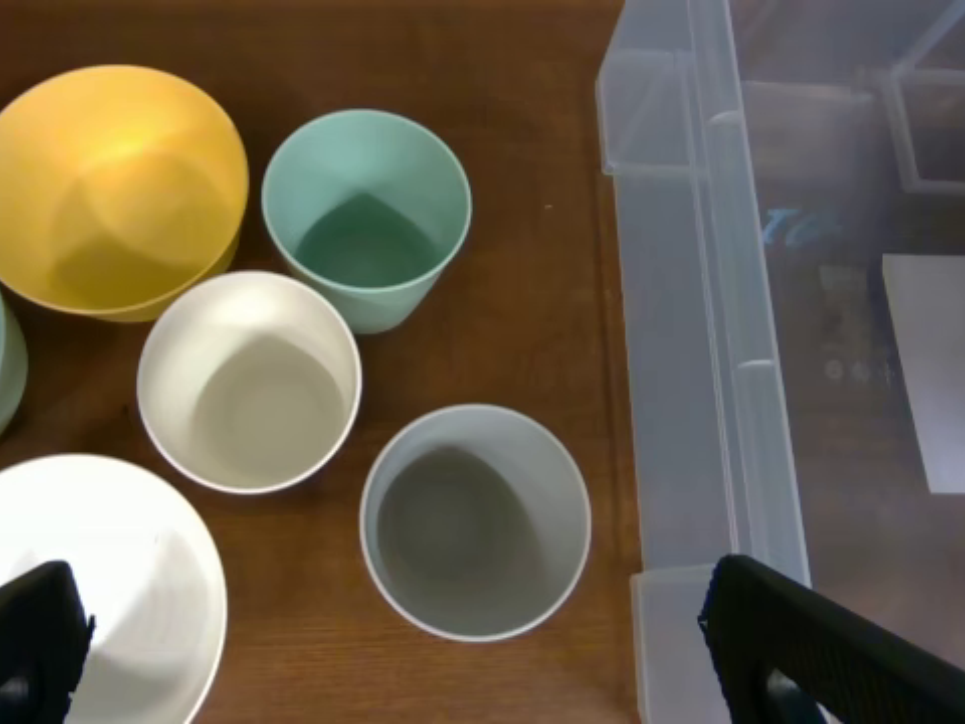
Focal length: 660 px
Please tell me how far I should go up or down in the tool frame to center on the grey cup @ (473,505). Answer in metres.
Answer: down 0.114 metres
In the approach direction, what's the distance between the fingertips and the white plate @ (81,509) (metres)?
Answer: 0.144 metres
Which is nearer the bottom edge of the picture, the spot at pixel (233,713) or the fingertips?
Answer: the spot at pixel (233,713)
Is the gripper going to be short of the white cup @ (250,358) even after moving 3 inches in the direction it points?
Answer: yep
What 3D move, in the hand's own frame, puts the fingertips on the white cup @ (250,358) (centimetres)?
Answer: left 6.8 centimetres, down 5.5 centimetres and forward 19.4 centimetres
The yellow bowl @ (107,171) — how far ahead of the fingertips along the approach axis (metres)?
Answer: 0.267 metres
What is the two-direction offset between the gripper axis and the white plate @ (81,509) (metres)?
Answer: left 0.132 metres and down 0.100 metres
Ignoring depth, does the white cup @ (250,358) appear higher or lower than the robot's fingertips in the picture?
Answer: higher
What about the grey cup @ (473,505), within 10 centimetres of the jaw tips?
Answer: nope
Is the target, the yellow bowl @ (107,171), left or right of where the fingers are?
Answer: left
